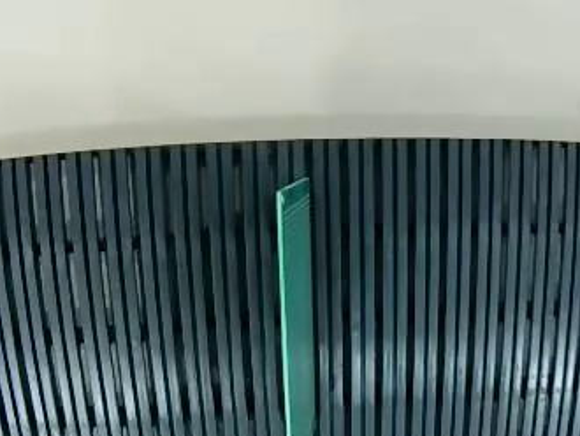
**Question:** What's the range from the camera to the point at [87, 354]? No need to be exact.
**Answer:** Approx. 29 centimeters.

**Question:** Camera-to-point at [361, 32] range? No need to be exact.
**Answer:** Approx. 30 centimeters.

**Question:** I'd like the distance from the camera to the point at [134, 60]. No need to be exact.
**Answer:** Approx. 29 centimeters.

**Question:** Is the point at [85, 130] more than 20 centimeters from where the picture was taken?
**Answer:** Yes.

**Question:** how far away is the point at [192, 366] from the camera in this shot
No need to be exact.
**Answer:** Approx. 29 centimeters.

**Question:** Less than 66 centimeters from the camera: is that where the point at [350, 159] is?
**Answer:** Yes.

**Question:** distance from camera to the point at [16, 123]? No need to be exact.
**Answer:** Approx. 29 centimeters.

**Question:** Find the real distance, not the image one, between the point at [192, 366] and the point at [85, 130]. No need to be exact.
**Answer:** Approx. 13 centimeters.

